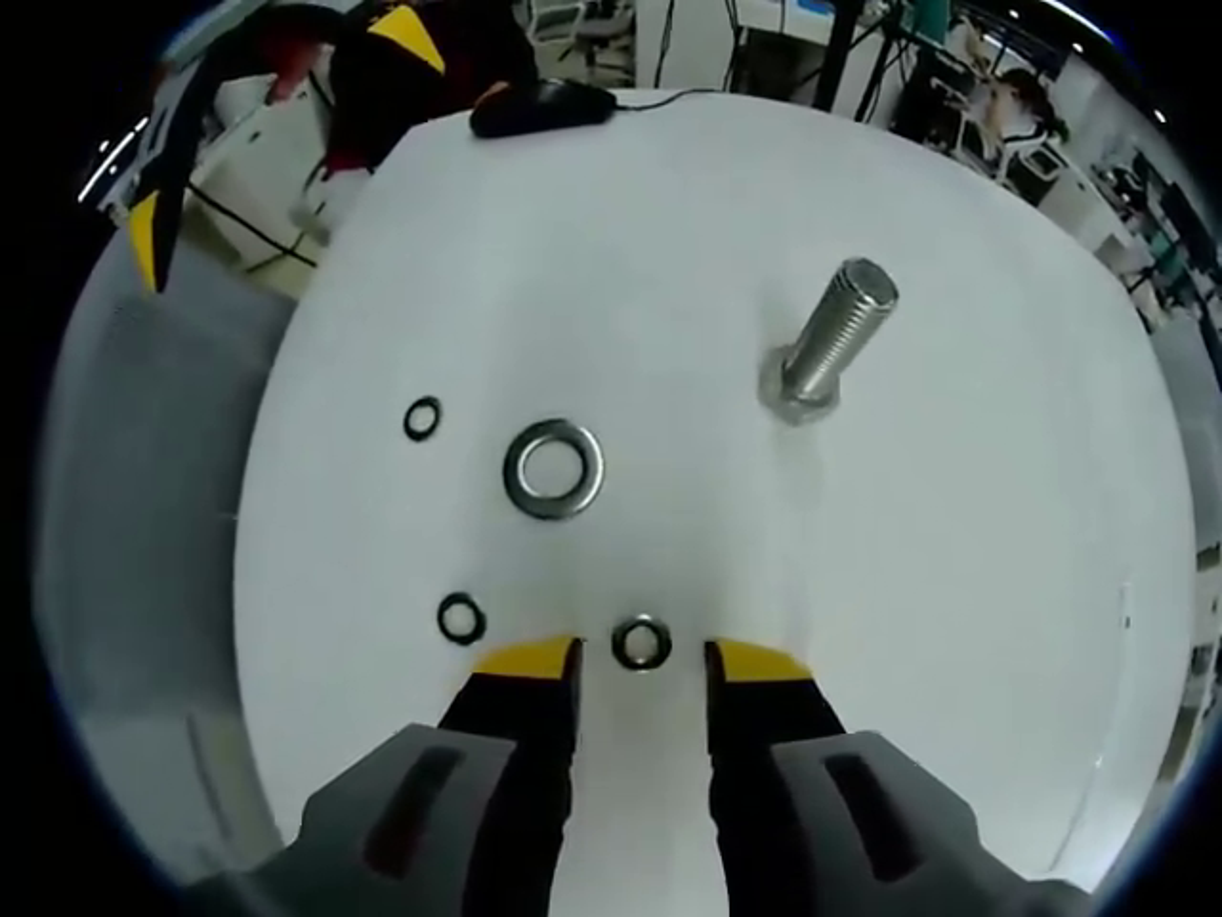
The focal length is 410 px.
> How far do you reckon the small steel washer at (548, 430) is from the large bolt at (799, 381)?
approximately 9 centimeters
